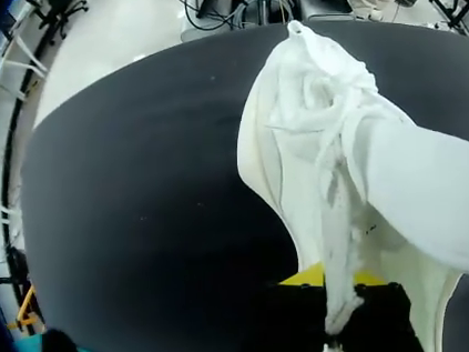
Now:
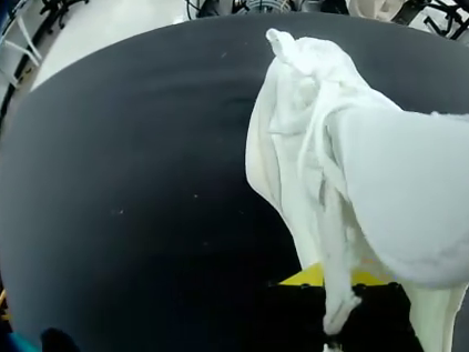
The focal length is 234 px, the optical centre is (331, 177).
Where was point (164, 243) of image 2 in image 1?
[179, 243]
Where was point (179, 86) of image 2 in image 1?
[179, 110]
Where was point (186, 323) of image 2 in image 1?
[199, 305]
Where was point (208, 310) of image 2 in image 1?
[216, 293]
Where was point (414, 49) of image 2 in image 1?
[397, 46]
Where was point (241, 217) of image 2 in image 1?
[237, 219]
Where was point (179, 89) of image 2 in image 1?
[179, 113]
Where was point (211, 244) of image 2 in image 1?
[215, 242]
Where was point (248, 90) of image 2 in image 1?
[238, 109]
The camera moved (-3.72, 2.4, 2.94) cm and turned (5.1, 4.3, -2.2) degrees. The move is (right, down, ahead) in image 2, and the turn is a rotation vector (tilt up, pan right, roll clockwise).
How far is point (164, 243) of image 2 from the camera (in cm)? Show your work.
In image 1: (179, 243)
Lens distortion: too large to triangulate
Depth ~ 14.1 cm
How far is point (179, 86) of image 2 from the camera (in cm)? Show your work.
In image 1: (179, 110)
Lens distortion: too large to triangulate
Depth ~ 17.5 cm
